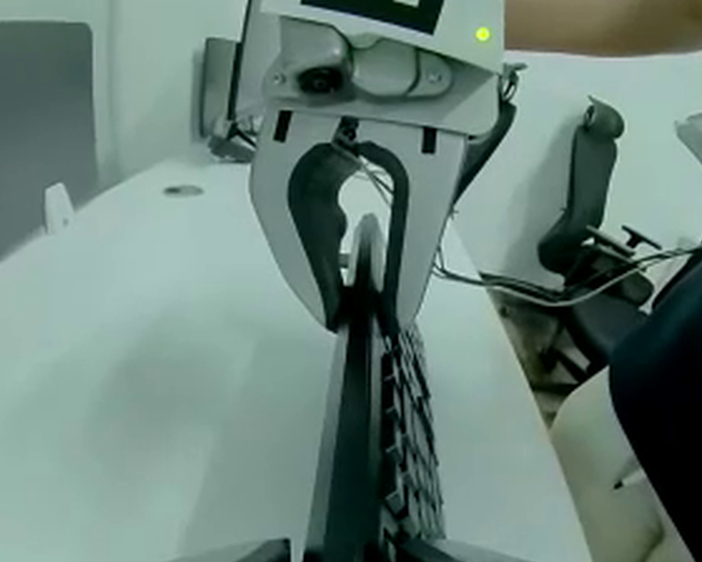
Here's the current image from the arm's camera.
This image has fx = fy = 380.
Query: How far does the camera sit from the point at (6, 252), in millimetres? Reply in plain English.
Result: In camera coordinates, the point at (6, 252) has a depth of 359 mm.
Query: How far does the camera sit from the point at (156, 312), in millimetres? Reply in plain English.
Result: In camera coordinates, the point at (156, 312) has a depth of 338 mm.
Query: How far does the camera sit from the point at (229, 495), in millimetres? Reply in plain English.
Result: In camera coordinates, the point at (229, 495) has a depth of 199 mm.
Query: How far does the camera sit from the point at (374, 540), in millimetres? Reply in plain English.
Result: In camera coordinates, the point at (374, 540) has a depth of 89 mm.
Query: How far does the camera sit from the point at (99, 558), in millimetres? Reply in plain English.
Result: In camera coordinates, the point at (99, 558) has a depth of 144 mm.
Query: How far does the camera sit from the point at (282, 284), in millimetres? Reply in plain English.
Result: In camera coordinates, the point at (282, 284) has a depth of 429 mm.
